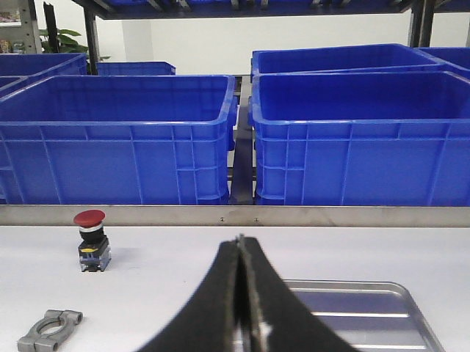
1. If we only count the gripper's forward direction, how far is the red button at (x=90, y=218) from the fingertips?
A: 317 millimeters
B: 449 millimeters
A
2. how far left or right do the fingers have to go to be in line with the red button at (x=90, y=218)
A: 189 millimeters to the right
B: 189 millimeters to the left
B
